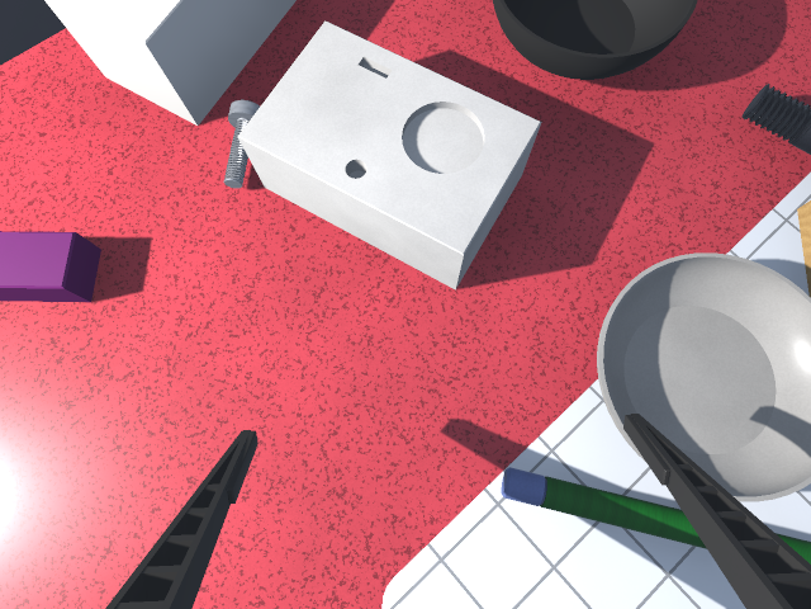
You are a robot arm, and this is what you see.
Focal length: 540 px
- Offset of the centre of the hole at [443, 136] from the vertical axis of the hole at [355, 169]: 3.4cm
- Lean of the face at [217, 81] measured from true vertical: 0°
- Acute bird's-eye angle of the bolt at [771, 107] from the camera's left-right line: 35°
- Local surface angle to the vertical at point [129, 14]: 90°
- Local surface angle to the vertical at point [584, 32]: 90°
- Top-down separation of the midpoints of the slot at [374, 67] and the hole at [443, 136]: 4.0cm
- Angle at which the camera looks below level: 73°
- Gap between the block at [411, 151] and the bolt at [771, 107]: 9.6cm
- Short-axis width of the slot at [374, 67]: 0.4cm
